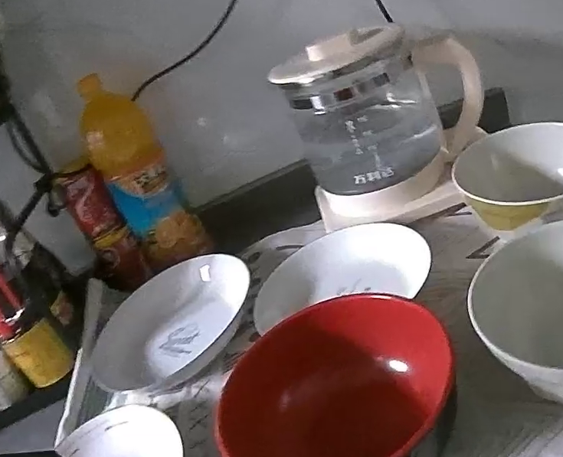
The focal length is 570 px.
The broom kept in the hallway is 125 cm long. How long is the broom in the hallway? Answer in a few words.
125 cm
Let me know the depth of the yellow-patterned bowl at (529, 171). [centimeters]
about 53.2 cm
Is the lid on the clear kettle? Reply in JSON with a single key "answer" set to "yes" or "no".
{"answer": "yes"}
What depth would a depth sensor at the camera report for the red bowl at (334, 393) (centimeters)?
about 40.6 cm
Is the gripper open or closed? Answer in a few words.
can't tell, not clearly visible
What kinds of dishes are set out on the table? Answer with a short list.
red bowl, white bowls, white plates
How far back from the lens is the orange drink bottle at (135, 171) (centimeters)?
about 64.3 cm
